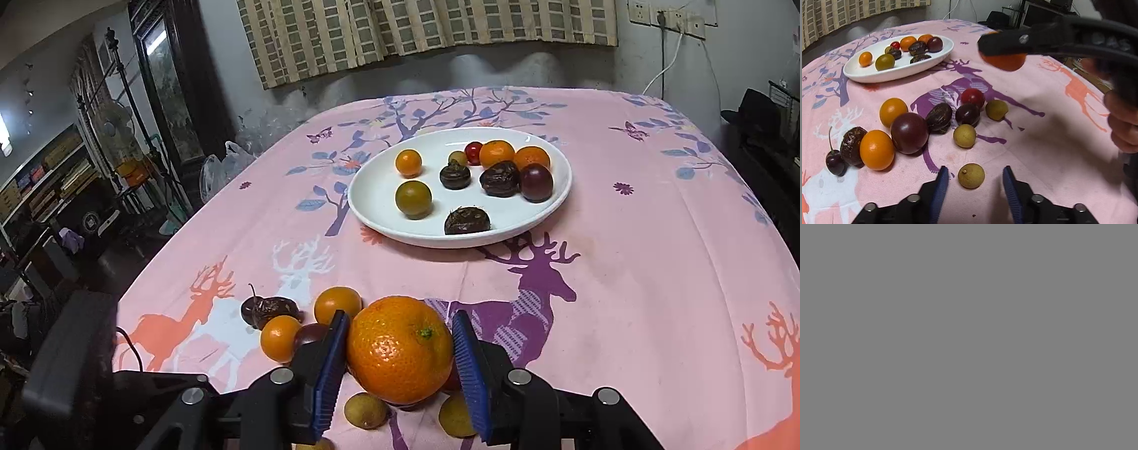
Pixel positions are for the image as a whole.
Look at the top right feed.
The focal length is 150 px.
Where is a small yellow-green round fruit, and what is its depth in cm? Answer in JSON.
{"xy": [971, 176], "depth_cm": 12.1}
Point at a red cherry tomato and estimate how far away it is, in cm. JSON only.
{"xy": [973, 97], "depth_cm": 18.4}
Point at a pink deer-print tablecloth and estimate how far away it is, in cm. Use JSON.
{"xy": [1050, 143], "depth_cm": 17.8}
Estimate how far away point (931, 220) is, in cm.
6.8
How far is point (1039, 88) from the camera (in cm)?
26.2
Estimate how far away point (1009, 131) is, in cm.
18.4
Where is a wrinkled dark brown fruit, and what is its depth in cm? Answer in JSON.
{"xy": [852, 146], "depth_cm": 10.7}
